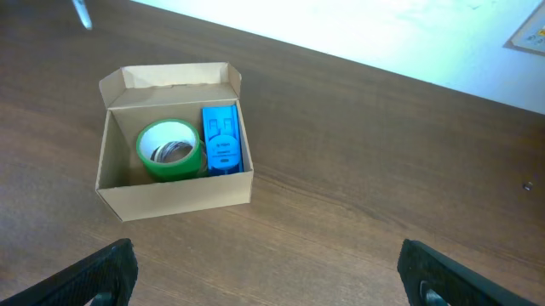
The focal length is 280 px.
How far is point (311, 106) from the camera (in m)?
0.592
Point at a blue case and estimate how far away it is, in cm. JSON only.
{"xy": [220, 116], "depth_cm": 43.4}
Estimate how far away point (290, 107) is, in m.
0.583
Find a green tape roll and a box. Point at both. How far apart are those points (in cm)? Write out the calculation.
Green tape roll: pixel (169, 135), depth ~ 45.1 cm
Box: pixel (152, 93), depth ~ 44.1 cm
Difference in the image plane ~ 7.1 cm
Depth difference = 45.1 - 44.1 = 1.0 cm
Straight-line distance = sqrt(difference in the image plane**2 + depth difference**2) = sqrt(7.1**2 + 1.0**2) = 7.2 cm
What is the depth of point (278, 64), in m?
0.667
